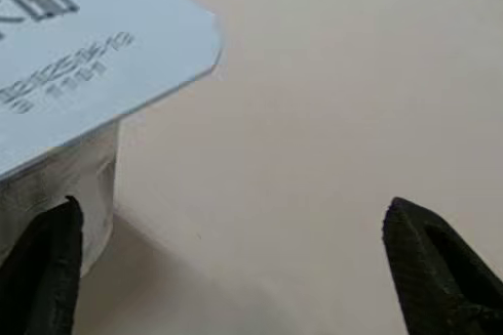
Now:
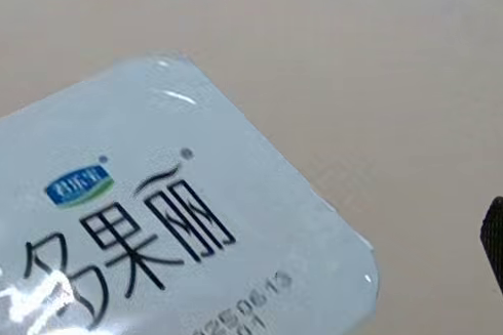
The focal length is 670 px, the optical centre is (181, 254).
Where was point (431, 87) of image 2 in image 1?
out of view
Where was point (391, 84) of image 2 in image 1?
out of view
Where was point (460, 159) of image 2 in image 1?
out of view
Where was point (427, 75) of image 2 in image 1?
out of view
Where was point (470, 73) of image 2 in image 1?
out of view
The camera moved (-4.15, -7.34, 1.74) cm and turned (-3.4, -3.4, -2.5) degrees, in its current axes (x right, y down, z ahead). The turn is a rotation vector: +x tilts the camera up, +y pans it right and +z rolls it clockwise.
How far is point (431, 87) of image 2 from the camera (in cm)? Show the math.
Same point in image 1: out of view, so can't triangulate
Depth ~ 22.0 cm
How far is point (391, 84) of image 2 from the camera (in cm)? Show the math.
Same point in image 1: out of view, so can't triangulate
Depth ~ 21.9 cm
